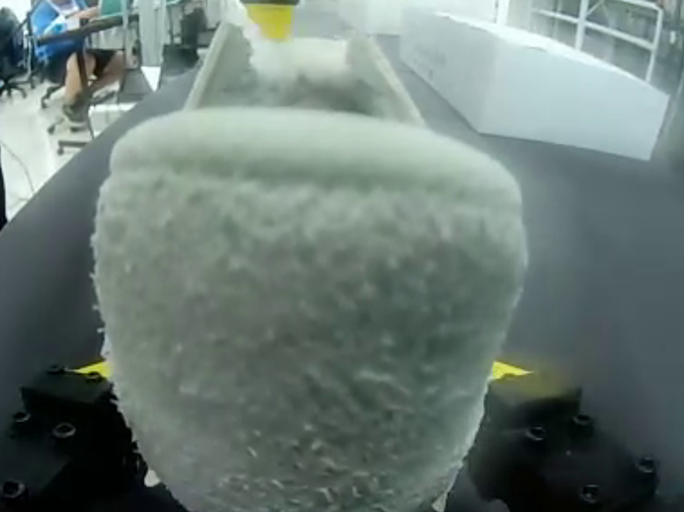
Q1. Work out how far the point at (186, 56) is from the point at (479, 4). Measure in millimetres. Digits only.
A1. 3471

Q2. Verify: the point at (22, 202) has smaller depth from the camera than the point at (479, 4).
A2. yes

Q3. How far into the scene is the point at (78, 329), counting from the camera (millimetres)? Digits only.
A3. 138

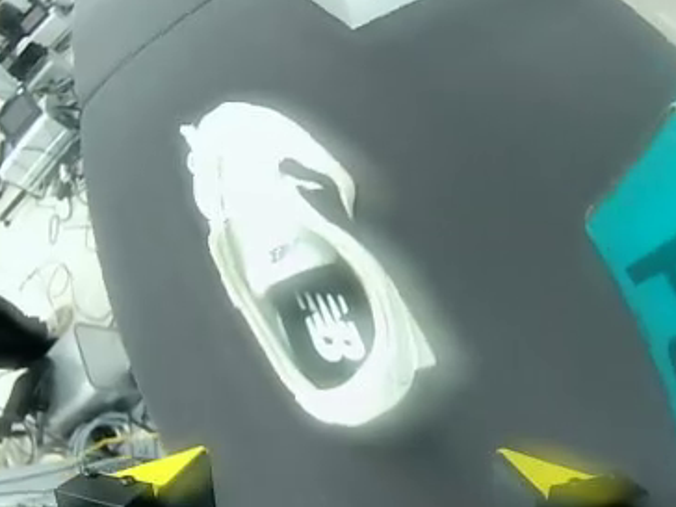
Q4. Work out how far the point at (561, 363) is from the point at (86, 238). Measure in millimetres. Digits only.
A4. 1748

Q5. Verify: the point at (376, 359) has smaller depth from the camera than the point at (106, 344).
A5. yes

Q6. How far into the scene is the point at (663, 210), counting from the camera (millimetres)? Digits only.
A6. 165

